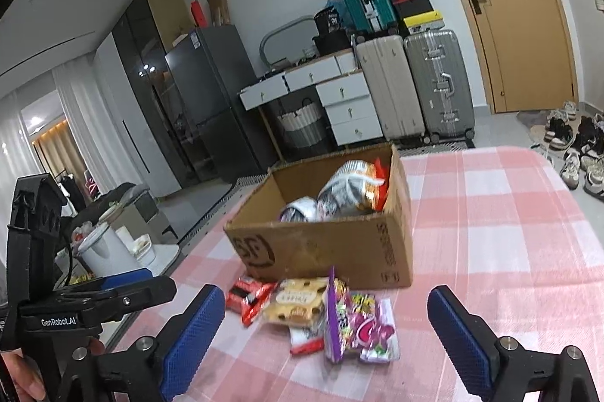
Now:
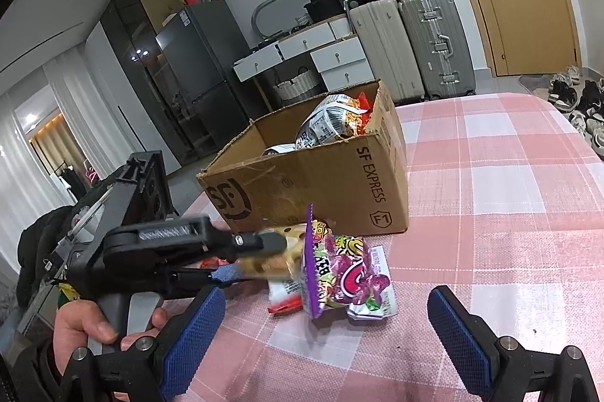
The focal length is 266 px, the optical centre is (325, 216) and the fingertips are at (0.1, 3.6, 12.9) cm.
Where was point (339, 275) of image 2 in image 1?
[356, 327]
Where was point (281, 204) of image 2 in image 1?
[303, 259]
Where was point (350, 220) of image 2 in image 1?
[364, 278]
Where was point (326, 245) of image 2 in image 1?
[345, 302]
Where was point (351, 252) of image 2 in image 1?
[366, 310]
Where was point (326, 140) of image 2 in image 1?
[347, 210]
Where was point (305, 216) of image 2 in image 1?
[325, 274]
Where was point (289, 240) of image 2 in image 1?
[309, 294]
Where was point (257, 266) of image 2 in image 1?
[280, 315]
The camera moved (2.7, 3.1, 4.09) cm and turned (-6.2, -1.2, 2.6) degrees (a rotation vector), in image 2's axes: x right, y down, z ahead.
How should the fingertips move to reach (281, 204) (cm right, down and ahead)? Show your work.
Match in image 1: (303, 259)
Lens distortion: small
With the camera's turn undone = (303, 259) rotated by (6.2, 1.2, -2.6) degrees = (310, 231)
Parallax in x = 310 - 281 = 29 px
Pixels from centre = 310 - 325 = -15 px
Depth = (focal length * move right - pixels from centre * move ahead) / parallax = (266 * 2.7 - (-15) * 4.09) / 29 = (718.2 - (-61.35)) / 29 = 779.55 / 29 = 26.9 cm
Right of the camera ~ -4.6 cm
Down from the camera ~ -1.3 cm
Offset = (right, down, depth) - fingertips = (-4.6, -1.3, 26.9) - (0.1, 3.6, 12.9) = (-4.7, -4.9, 14.0) cm
Would the fingertips close on that exact spot? no
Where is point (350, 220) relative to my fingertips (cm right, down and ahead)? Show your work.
Match in image 1: (364, 278)
Lens distortion: too large to triangulate
Depth by eye ~ 26.1 cm
Right of the camera = (x - centre x) * depth / focal length = (350 - 325) * 26.1 / 266 = 2.5 cm
Down from the camera = (y - centre y) * depth / focal length = (220 - 216) * 26.1 / 266 = 0.4 cm
Offset = (right, down, depth) - fingertips = (2.5, 0.4, 26.1) - (0.1, 3.6, 12.9) = (2.4, -3.2, 13.2) cm
Would the fingertips close on that exact spot? no
